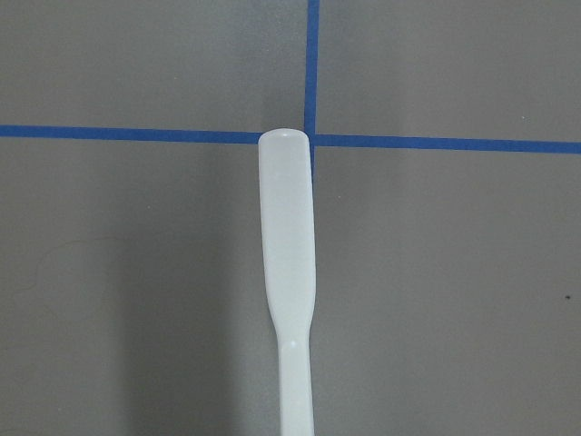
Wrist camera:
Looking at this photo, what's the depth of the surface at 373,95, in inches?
14.2 in.
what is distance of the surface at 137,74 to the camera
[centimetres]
35.6 cm.
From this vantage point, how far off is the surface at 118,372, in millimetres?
356 mm.
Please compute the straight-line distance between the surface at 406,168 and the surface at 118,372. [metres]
0.301 m.
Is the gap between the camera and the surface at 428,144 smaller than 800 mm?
Yep.
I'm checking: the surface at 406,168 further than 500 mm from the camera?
Nope.
